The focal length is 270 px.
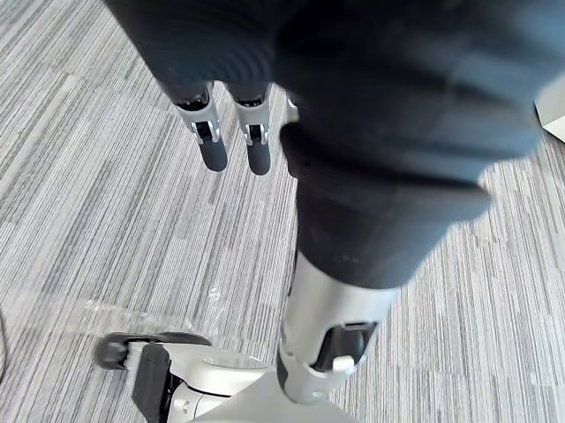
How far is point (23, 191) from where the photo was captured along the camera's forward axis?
19.05 inches

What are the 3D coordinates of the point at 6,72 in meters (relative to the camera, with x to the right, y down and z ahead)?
(-0.572, -0.297, 0.527)

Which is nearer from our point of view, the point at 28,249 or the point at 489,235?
the point at 28,249

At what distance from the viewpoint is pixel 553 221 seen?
135.5cm

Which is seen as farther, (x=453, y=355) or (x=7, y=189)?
(x=453, y=355)

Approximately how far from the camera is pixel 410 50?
0.040m

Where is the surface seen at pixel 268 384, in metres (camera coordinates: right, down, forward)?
(-0.011, 0.089, 0.145)

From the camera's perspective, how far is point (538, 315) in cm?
109.9

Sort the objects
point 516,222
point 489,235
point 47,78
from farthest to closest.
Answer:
1. point 516,222
2. point 489,235
3. point 47,78

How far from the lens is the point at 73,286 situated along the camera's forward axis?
18.69 inches

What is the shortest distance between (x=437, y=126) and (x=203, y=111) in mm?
116

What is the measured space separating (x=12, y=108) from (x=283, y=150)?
0.732 m

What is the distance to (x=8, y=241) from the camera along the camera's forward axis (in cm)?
45.5

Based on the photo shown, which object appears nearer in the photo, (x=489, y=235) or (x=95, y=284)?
(x=95, y=284)

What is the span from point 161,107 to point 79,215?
1.032 ft

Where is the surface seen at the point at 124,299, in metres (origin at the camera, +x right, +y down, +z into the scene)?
(-0.308, 0.149, 0.501)

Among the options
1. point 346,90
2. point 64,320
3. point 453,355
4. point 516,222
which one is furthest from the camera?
point 516,222

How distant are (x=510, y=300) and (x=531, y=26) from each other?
1.345m

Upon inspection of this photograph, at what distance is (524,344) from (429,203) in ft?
4.458

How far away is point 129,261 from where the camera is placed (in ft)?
1.713

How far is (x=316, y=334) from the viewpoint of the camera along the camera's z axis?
76 millimetres

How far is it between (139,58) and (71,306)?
1.922ft

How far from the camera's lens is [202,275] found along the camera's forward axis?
1.878 feet
